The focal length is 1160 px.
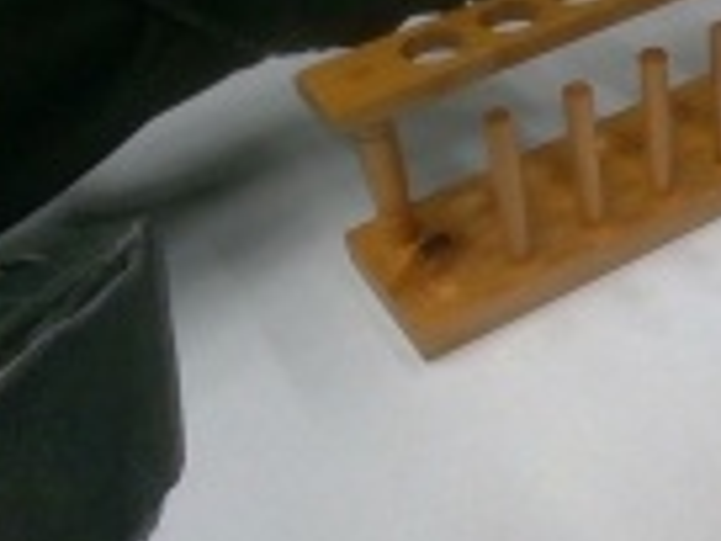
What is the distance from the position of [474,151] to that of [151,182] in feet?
0.458

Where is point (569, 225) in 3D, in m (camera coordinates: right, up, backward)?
(0.076, 0.016, -0.411)

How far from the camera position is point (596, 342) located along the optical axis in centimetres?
38.3

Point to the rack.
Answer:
[638,124]

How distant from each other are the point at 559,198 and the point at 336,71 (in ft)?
0.315

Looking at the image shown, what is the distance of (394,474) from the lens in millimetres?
362

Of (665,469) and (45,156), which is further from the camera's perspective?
(45,156)

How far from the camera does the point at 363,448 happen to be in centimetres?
37.4

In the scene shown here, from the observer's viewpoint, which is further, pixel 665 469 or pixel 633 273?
pixel 633 273

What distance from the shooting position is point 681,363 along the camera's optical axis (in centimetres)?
36.6

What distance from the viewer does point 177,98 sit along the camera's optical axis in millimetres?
426

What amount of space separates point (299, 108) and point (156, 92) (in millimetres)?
137

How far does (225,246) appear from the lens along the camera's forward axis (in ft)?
1.560

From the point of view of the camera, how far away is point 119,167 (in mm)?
538

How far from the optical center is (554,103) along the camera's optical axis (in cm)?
49.9

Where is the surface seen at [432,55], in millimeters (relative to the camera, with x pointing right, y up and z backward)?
(25, 73, -395)

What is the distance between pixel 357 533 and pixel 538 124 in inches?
8.33

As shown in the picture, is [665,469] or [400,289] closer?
[665,469]
